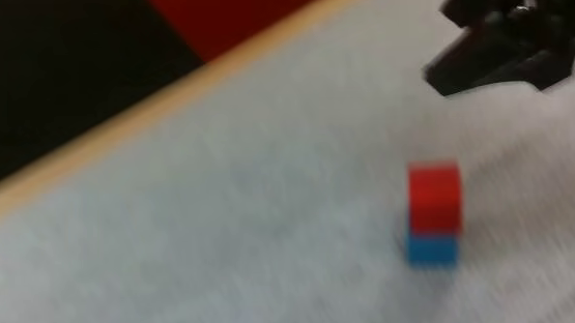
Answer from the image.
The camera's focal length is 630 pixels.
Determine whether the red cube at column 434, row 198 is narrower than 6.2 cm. yes
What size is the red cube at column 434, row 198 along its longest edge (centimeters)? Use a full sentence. In real life, the red cube at column 434, row 198 is about 5.8 cm long.
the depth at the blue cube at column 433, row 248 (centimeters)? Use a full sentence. The range from the camera to the blue cube at column 433, row 248 is 51.7 cm.
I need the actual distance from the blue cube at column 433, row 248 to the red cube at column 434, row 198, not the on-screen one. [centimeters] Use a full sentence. The actual distance between the blue cube at column 433, row 248 and the red cube at column 434, row 198 is close to 4.9 cm.
